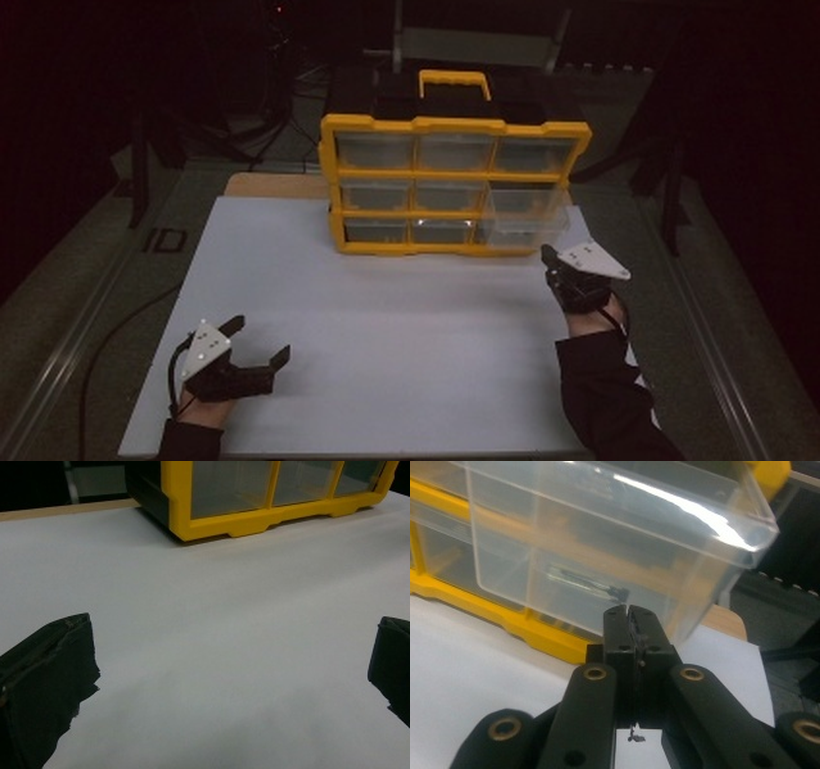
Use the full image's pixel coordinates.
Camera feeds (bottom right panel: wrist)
Seen from the camera, the point at (585,479) lies at a depth of four inches.
Measured from the camera, the point at (640,525) is four inches away.
The camera depth at the point at (710,668) is thirteen inches.
